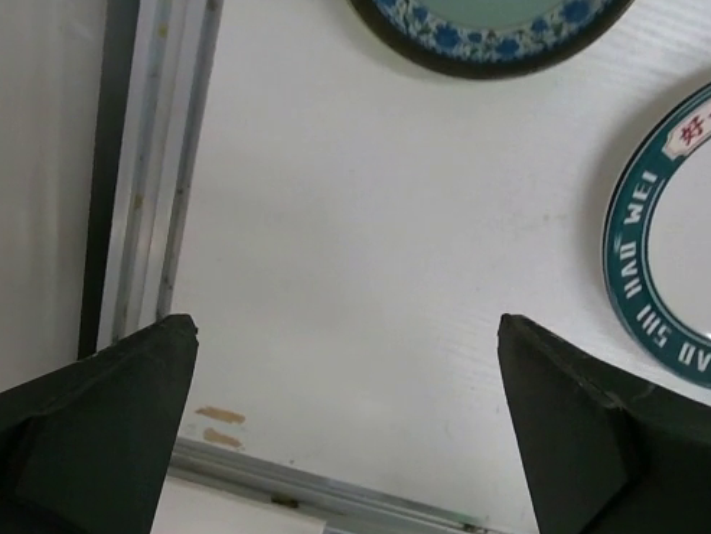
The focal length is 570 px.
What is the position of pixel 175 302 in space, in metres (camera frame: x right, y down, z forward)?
(-0.111, 0.022, 0.351)

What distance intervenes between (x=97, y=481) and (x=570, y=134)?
27.4cm

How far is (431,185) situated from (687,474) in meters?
0.26

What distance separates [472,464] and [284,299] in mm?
163

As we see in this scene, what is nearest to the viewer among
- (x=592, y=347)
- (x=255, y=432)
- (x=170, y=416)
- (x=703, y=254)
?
(x=170, y=416)

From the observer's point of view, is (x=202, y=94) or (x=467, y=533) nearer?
(x=202, y=94)

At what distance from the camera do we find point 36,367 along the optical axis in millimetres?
393

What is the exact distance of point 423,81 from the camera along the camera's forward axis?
29.4 cm

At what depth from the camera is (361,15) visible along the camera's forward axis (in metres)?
0.27

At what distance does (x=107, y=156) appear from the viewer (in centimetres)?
35.7

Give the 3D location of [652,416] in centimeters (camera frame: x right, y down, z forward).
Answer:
(4.2, 2.1, 7.8)

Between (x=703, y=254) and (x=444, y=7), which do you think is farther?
(x=703, y=254)

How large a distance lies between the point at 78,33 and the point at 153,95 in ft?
0.17

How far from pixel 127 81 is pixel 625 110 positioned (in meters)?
0.28

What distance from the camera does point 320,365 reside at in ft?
1.16

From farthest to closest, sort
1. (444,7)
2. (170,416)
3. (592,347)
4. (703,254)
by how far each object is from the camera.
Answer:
1. (592,347)
2. (703,254)
3. (444,7)
4. (170,416)

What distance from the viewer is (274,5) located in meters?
0.29

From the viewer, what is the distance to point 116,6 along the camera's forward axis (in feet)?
1.07

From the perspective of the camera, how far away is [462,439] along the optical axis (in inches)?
14.22

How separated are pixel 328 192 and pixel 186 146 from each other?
0.09 metres

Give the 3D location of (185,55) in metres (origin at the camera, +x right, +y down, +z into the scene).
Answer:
(-0.094, -0.116, 0.310)

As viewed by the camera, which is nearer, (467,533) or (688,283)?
(688,283)

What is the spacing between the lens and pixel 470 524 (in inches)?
15.16
